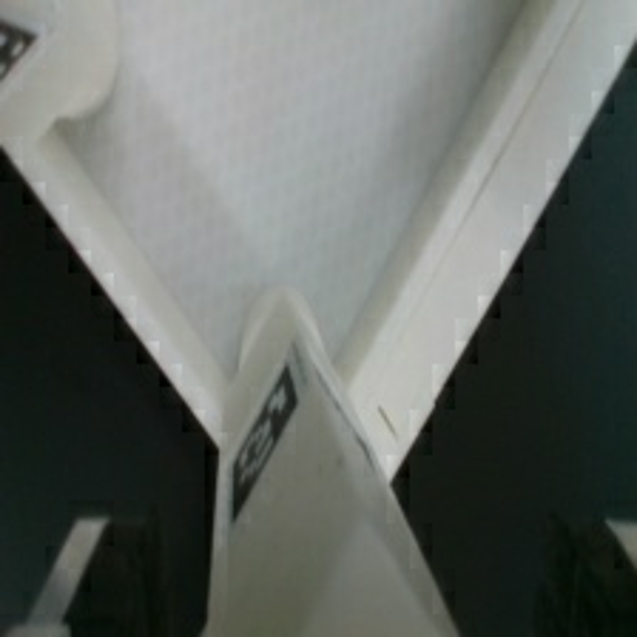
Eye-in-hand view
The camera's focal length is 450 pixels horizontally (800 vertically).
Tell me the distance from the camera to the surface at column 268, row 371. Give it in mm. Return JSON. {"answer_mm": 132}
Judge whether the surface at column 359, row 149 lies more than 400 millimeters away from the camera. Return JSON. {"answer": false}
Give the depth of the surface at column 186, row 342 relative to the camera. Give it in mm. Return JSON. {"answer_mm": 168}
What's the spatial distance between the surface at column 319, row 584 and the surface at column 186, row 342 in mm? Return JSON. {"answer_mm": 118}
